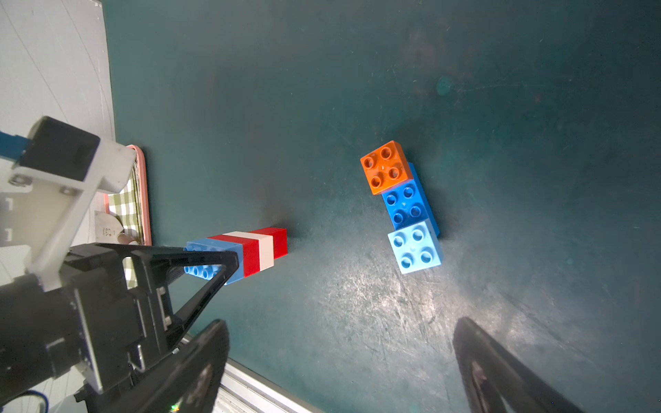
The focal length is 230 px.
If the arm must grab whichever item is horizontally nearer the left edge of the image, which does it take, the light-blue brick at x=205, y=271 or the orange brick at x=386, y=168?
the light-blue brick
To slide the light-blue brick at x=205, y=271 toward the centre of the photo, which side of it should I push, left or right?
left
Ranked by vertical place in the image, with rank 1 nearest the top edge, which of the blue brick at x=414, y=243 or the orange brick at x=386, y=168 has the lower-numbered rank?
the orange brick
Cropping away the upper part of the picture bit by bit, which of the blue brick at x=414, y=243 or the orange brick at x=386, y=168 is the last to remain?
the blue brick
